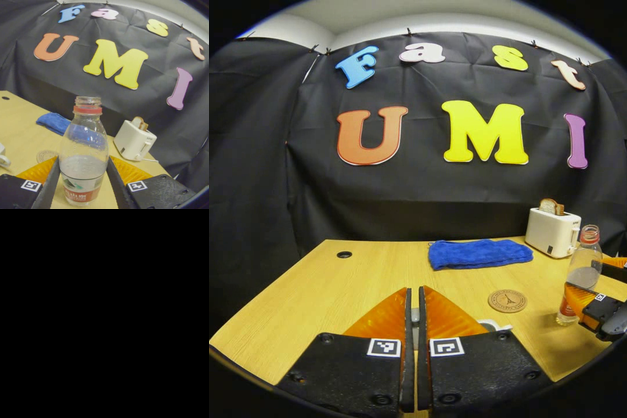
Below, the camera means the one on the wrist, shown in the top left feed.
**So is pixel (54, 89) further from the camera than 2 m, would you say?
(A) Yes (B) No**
B

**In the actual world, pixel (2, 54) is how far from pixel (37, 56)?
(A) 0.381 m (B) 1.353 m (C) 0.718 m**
A

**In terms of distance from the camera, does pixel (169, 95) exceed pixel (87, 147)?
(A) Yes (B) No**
A

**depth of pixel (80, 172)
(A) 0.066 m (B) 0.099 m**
B

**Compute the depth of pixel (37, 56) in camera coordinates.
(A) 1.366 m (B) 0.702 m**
B

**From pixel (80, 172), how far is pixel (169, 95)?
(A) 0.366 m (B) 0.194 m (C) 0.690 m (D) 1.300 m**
C

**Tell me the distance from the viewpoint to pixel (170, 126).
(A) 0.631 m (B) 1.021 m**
A

